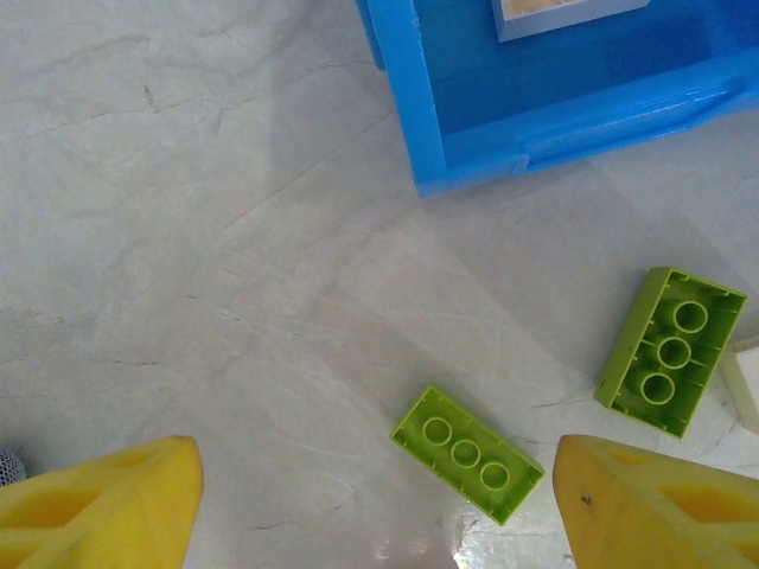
Which way should a virtual pan shift the view, left or right, so that the lime green lego at [683, 314] drifts toward the edge? -> Left
Rotate this picture by 180°. Which side is the lime green lego at [683, 314] on relative to the green brick at [493, 474], right or left? -> Left
